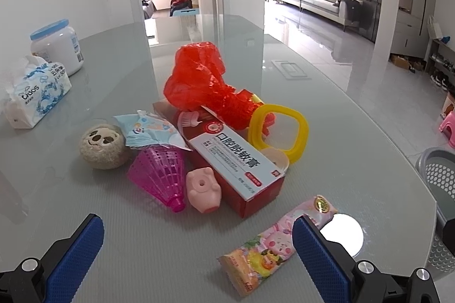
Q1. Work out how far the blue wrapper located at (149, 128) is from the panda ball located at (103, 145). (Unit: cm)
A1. The distance is about 6.2 centimeters.

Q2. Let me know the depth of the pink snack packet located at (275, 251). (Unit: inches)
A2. The depth is 7.4 inches.

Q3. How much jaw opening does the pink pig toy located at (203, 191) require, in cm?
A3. Something like 3.3 centimeters.

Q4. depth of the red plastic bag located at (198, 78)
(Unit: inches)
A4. Somewhere near 10.8 inches.

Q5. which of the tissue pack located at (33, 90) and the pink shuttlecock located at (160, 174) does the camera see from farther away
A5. The tissue pack is more distant.

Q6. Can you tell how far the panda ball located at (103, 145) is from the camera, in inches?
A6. 10.7 inches, roughly.

